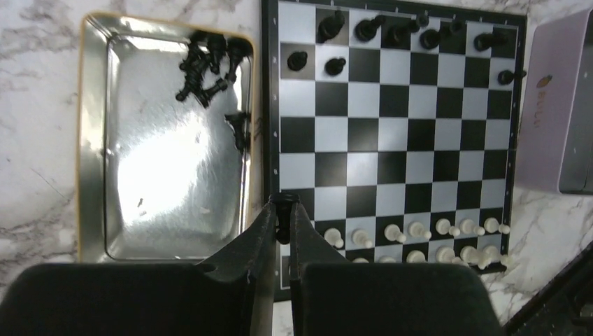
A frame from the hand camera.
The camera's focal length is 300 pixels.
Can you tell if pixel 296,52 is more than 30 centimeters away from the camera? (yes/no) No.
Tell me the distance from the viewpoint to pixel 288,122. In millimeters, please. Roughly 269 millimeters.
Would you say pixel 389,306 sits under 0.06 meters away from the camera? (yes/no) Yes.
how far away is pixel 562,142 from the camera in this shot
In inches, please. 12.1 inches from the camera.
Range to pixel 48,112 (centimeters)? Depth: 23.9 centimeters.
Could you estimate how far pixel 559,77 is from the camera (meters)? That's 0.312 meters.
